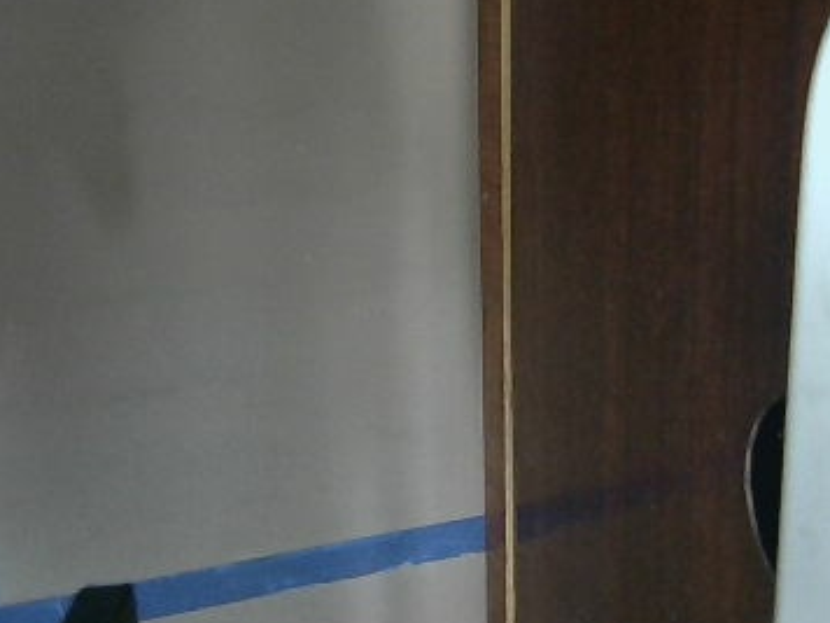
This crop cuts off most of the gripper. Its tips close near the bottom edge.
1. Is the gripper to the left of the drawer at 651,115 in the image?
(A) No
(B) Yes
(B) Yes
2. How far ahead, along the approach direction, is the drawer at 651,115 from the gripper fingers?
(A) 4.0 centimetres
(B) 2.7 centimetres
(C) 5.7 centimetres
(A) 4.0 centimetres
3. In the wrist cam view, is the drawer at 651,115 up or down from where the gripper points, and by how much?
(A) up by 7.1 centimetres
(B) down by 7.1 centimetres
(A) up by 7.1 centimetres
